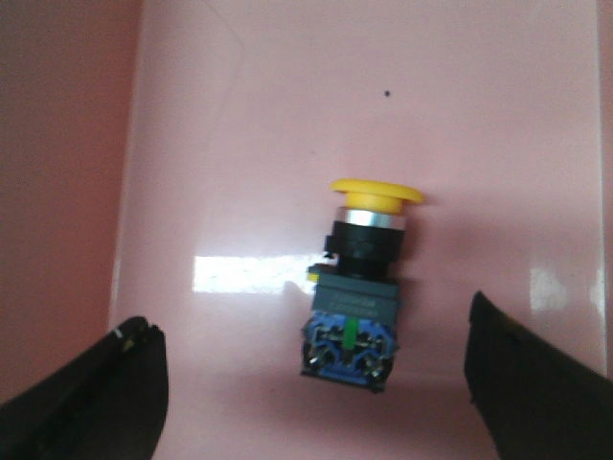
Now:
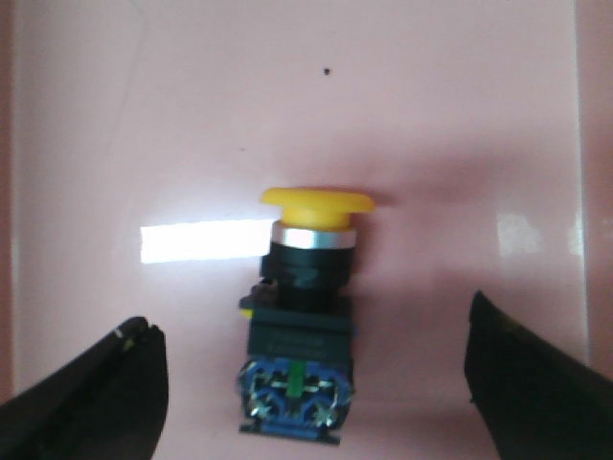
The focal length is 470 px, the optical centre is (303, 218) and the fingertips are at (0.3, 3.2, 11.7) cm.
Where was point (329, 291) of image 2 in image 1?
[381, 265]
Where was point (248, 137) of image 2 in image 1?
[319, 143]
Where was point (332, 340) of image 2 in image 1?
[383, 303]
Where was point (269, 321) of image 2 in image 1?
[331, 285]
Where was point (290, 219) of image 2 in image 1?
[353, 203]
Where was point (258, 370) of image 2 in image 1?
[319, 324]
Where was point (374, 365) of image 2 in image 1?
[413, 341]
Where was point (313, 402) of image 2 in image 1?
[363, 355]
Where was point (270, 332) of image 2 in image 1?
[331, 293]
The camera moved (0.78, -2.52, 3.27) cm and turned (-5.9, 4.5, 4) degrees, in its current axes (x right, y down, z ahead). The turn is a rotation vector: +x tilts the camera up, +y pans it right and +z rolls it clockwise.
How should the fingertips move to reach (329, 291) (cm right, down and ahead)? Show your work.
Match in image 1: (381, 265)
Lens distortion: small
Without the rotation = (381, 265) rotated by (5.9, -4.5, -4) degrees = (345, 212)
Shift in y = 212 − 291 = -79 px
Pixels from centre = 212 − 218 = -6 px
Depth = (focal length × move down − pixels from centre × move ahead) / shift = (470 × (-2.52) − (-6) × 3.27) / (-79) = (-1184.4 − (-19.62)) / (-79) = -1164.78 / (-79) = 14.7 cm
Right of the camera = (x − centre x) × depth / focal length = (329 − 303) × 14.7 / 470 = 0.8 cm
Down from the camera = (y − centre y) × depth / focal length = (291 − 218) × 14.7 / 470 = 2.3 cm
From the fingertips = (right, down, depth) − fingertips = (0.8, 2.3, 14.7) − (0.3, 3.2, 11.7) = (0.5, -0.9, 3.0) cm
Between the fingers? no
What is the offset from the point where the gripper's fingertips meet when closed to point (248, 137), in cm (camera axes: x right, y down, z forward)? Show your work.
Match in image 1: (319, 143)
Lens distortion: small
Without the rotation = (319, 143) rotated by (5.9, -4.5, -4) degrees = (275, 93)
Shift in y = 93 − 137 = -44 px
Pixels from centre = 93 − 218 = -125 px
Depth = (focal length × move down − pixels from centre × move ahead) / shift = (470 × (-2.52) − (-125) × 3.27) / (-44) = (-1184.4 − (-408.75)) / (-44) = -775.65 / (-44) = 17.6 cm
Right of the camera = (x − centre x) × depth / focal length = (248 − 303) × 17.6 / 470 = -2.1 cm
Down from the camera = (y − centre y) × depth / focal length = (137 − 218) × 17.6 / 470 = -3.0 cm
From the fingertips = (right, down, depth) − fingertips = (-2.1, -3.0, 17.6) − (0.3, 3.2, 11.7) = (-2.4, -6.2, 5.9) cm
Between the fingers? no
